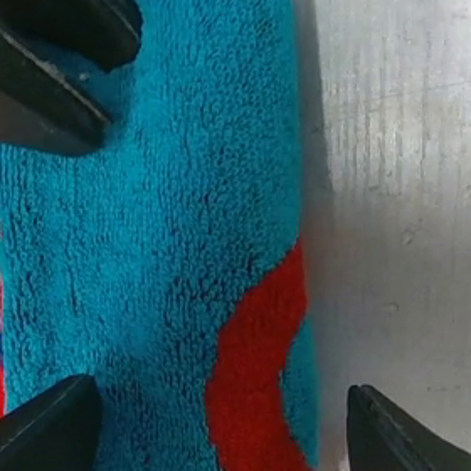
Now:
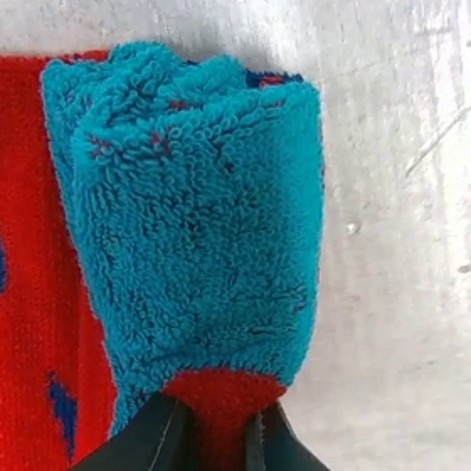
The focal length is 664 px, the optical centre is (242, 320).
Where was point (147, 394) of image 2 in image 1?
moved
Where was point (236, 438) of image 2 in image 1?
moved
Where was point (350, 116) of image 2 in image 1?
[422, 130]
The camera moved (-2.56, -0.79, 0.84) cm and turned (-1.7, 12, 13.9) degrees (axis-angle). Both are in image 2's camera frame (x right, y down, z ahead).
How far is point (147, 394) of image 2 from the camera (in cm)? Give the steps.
Same point in image 1: it moved, so can't triangulate
Depth ≈ 12.9 cm
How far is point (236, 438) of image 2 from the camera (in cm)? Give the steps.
Same point in image 1: it moved, so can't triangulate
Depth ≈ 12.6 cm
